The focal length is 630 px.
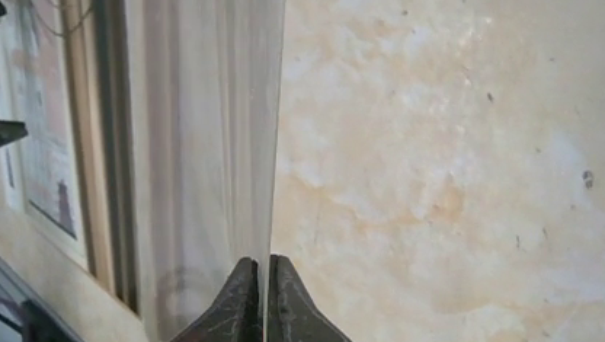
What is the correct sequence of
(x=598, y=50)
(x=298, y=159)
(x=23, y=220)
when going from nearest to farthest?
(x=598, y=50) → (x=298, y=159) → (x=23, y=220)

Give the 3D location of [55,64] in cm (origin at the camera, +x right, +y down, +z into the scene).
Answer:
(-19.6, -8.4, 49.4)

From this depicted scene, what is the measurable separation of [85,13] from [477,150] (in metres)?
0.309

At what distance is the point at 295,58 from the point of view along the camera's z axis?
11.81 inches

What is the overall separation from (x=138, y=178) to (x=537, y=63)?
29.3 centimetres

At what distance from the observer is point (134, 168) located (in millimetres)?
433

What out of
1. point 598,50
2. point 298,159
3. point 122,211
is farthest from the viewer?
point 122,211

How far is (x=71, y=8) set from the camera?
44.7 cm

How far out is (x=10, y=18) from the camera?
1.766ft

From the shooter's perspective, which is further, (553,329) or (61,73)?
(61,73)

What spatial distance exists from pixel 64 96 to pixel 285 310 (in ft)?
1.441

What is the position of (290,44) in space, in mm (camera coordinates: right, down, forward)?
(-6, -60, 300)

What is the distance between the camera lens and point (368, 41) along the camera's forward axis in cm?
26.5

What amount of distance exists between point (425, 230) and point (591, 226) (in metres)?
0.070

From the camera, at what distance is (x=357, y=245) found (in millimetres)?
298

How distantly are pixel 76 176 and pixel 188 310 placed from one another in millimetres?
163

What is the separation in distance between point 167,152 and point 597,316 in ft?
0.872

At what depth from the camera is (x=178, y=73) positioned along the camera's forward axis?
0.372 m

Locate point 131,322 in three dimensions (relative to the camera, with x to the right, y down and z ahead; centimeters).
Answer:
(-13.8, 12.2, 50.1)

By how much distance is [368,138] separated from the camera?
0.911 ft

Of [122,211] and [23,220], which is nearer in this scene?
[122,211]

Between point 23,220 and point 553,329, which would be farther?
point 23,220

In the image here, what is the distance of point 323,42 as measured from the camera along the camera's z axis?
0.932ft
